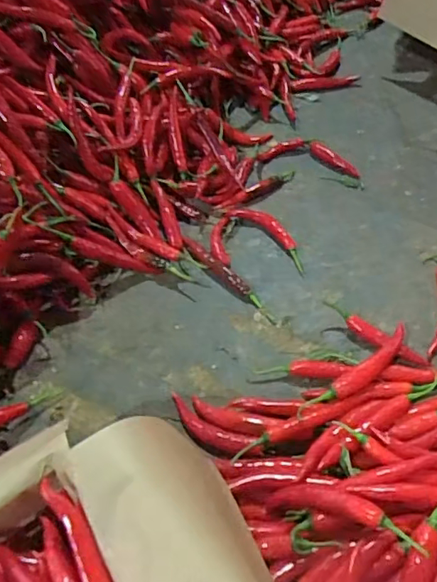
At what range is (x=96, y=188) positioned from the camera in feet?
2.361

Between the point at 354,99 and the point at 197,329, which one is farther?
the point at 354,99

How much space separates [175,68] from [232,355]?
446 millimetres

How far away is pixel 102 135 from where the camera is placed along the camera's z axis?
72.0 centimetres

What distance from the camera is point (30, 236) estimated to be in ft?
2.098

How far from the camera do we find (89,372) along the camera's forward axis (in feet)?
2.161

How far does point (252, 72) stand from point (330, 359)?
1.643ft

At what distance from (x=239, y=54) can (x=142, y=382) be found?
539 millimetres

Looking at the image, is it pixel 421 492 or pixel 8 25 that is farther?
pixel 8 25

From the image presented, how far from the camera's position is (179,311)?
2.248 ft

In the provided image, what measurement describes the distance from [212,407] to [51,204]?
31.3 centimetres

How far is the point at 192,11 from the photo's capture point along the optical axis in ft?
2.713

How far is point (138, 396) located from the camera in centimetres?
63.5

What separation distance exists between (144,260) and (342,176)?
1.051 feet

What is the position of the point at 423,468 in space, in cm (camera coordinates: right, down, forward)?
(19.4, 16.7, 51.2)

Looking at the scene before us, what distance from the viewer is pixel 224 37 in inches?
32.30

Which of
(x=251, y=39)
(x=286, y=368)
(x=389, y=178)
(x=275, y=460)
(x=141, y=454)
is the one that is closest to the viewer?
(x=141, y=454)

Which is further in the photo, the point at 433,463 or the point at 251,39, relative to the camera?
the point at 251,39

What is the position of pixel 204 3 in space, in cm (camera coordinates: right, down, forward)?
(-2.3, -46.9, 82.9)

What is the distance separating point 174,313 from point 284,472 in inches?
9.38

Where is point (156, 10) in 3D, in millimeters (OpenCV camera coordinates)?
(-99, -449, 819)

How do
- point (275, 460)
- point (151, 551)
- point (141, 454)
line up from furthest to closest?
point (275, 460)
point (141, 454)
point (151, 551)

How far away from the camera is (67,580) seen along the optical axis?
1.145 ft
